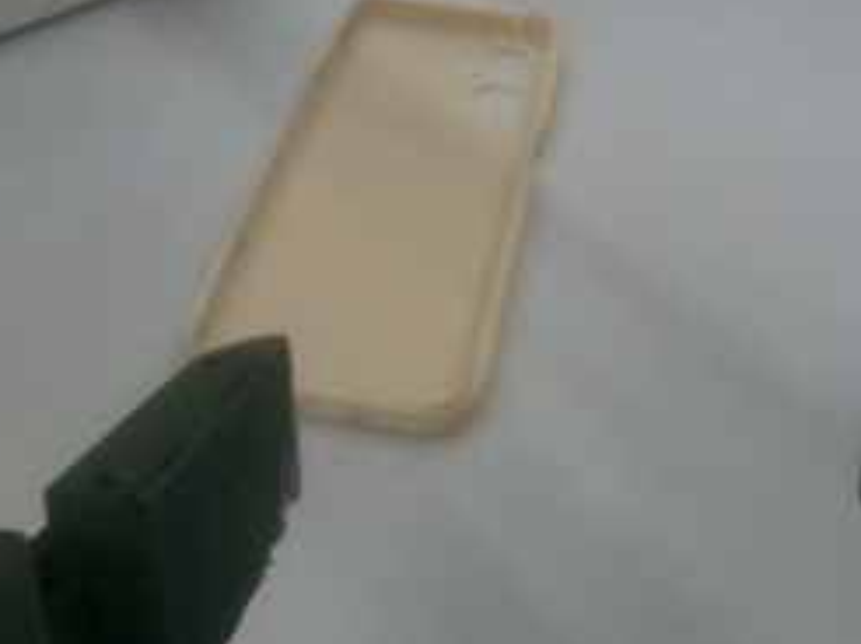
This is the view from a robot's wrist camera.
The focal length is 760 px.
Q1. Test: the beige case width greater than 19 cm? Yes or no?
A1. No

